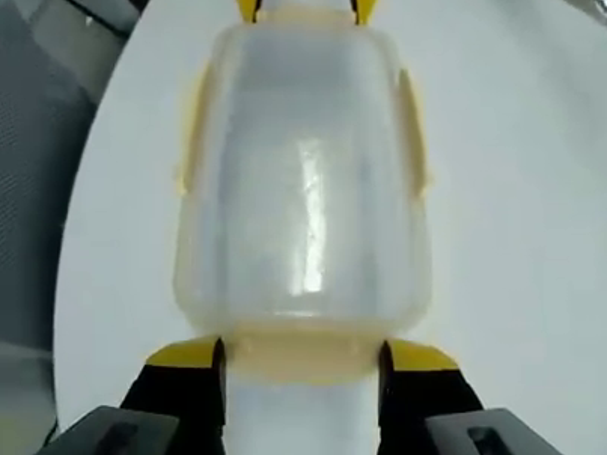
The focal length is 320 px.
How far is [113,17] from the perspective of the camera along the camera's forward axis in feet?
0.82

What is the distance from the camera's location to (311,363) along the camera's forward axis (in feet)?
0.39

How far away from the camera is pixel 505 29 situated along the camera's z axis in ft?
1.00

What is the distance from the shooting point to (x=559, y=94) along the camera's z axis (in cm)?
28.2

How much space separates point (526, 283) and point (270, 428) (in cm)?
22.9

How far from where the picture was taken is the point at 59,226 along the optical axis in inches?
9.76

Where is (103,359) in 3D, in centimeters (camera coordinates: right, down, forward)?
(-14.9, 10.3, 19.2)

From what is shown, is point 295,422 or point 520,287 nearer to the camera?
point 295,422

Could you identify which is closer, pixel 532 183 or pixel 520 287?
pixel 520 287

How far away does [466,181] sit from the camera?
24.0 centimetres

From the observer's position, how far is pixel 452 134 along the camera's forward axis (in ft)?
0.82

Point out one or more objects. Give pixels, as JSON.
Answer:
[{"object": "yellow side latches", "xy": [411, 136]}]

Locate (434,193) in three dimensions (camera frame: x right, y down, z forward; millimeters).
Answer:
(103, -25, 235)

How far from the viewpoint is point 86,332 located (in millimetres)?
196

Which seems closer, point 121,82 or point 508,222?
point 508,222

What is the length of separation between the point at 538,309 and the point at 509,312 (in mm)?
35

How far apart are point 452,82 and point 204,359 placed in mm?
311

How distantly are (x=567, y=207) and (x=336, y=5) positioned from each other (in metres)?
0.33
